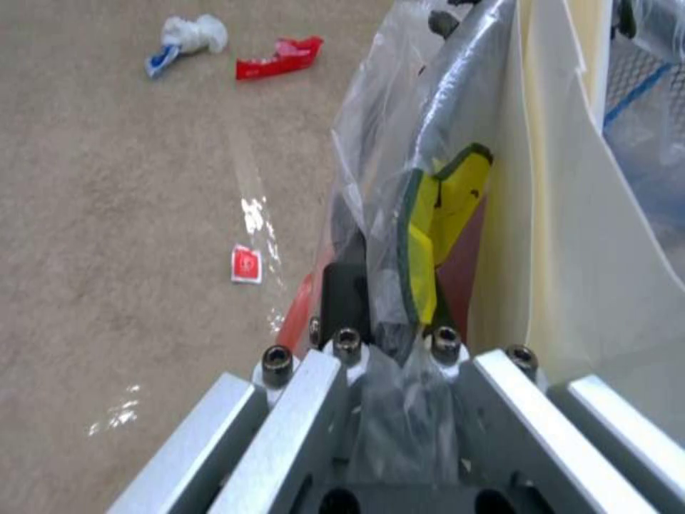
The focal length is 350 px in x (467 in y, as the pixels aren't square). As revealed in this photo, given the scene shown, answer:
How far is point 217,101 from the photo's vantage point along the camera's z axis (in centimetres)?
73.4

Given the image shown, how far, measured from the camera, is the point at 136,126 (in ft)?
2.15

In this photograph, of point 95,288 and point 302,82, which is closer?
point 95,288

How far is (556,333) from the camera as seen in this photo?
0.11 metres

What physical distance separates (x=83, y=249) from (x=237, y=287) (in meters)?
0.23

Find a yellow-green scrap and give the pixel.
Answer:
(442, 215)

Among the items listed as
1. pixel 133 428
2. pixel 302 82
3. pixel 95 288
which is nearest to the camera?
pixel 133 428

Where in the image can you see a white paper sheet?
(557, 215)

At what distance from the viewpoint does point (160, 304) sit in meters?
0.52

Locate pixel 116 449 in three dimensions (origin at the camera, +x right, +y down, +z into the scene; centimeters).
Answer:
(-27.6, 17.6, 42.2)

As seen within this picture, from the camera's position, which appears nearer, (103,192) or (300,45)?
(103,192)

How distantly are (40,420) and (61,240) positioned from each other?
20.5 centimetres

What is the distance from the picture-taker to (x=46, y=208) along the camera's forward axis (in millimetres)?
541

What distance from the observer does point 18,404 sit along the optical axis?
42.1cm

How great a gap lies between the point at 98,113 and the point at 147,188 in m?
0.17

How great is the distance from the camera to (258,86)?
0.78m

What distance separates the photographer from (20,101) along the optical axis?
62.0 centimetres

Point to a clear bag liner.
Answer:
(399, 143)

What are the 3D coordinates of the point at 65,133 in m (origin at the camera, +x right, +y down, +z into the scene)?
(-0.491, -0.164, 0.612)

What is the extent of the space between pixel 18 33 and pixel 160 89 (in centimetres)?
28.3
